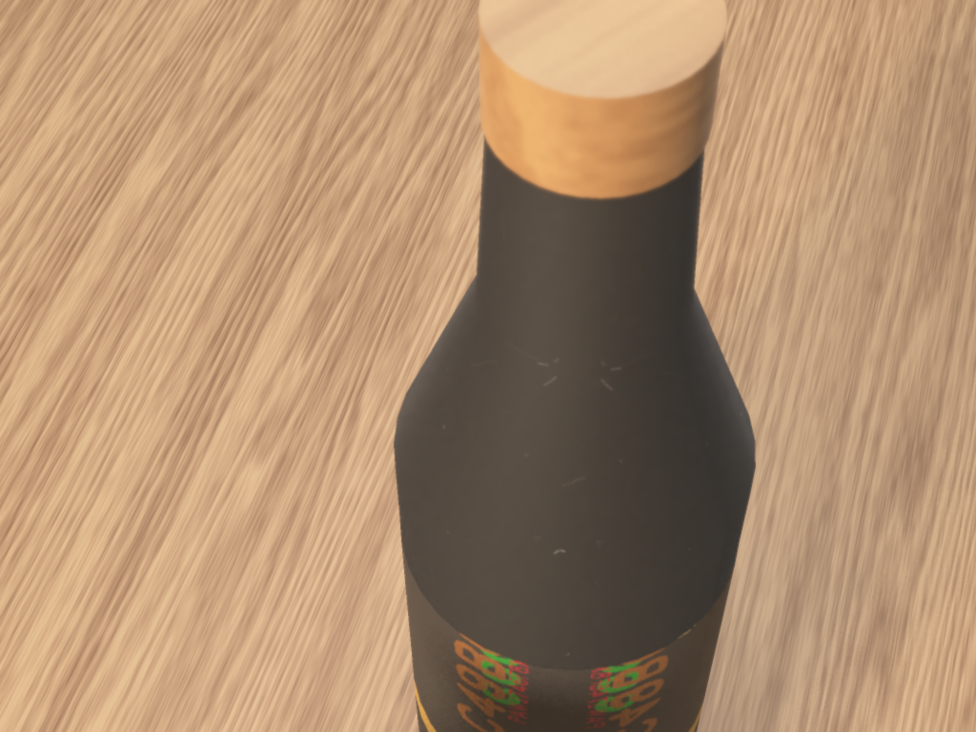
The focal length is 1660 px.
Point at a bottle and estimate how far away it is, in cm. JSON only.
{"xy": [578, 392], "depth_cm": 23.5}
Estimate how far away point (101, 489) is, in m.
0.433
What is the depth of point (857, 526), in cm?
42.5
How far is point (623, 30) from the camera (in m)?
0.198
